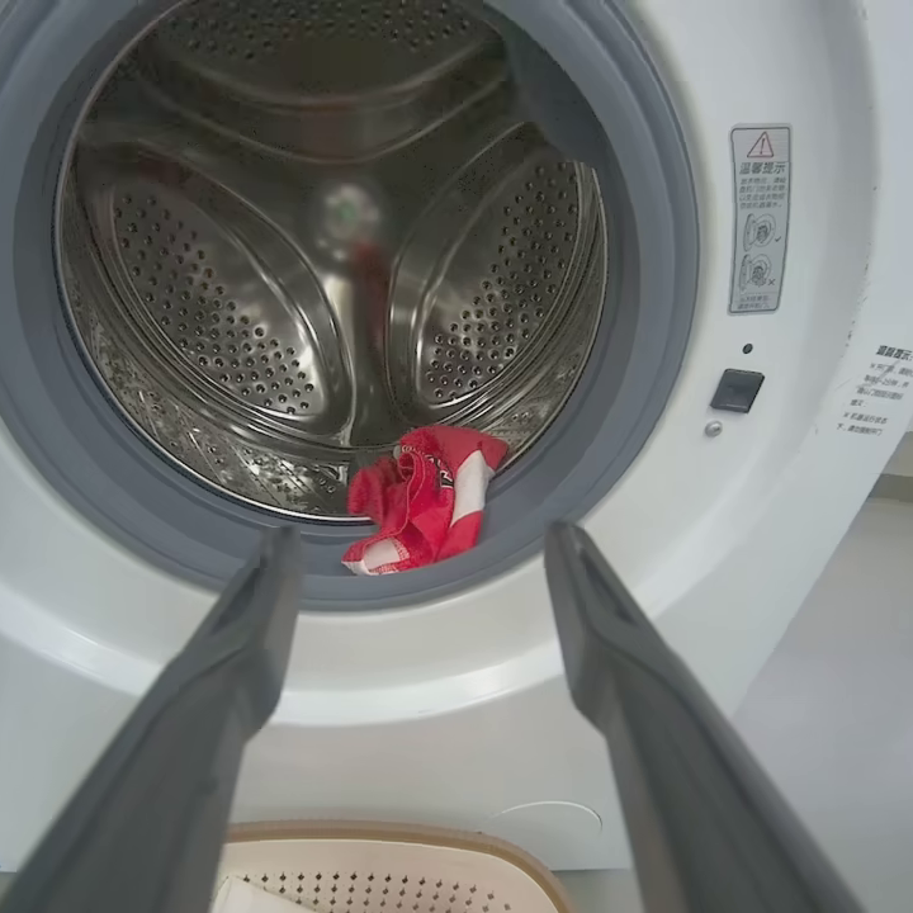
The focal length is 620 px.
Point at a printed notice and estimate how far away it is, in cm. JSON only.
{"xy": [762, 166], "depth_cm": 26.6}
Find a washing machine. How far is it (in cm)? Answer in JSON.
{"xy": [103, 251], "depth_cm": 60.5}
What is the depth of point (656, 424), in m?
0.33
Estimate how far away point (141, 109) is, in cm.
54.4
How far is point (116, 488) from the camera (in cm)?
32.2
